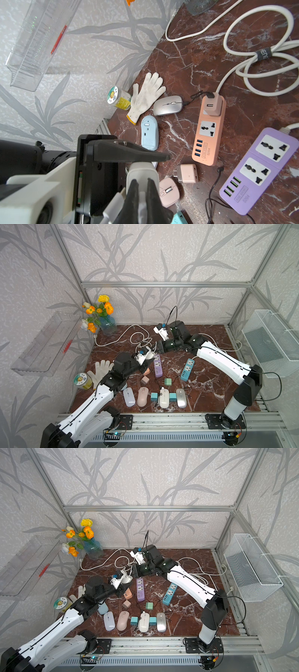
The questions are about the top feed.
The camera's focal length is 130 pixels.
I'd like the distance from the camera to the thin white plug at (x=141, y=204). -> ~0.082 meters.
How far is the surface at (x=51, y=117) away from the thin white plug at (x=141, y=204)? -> ~0.630 meters.
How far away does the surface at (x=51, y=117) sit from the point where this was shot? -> ~0.536 meters.
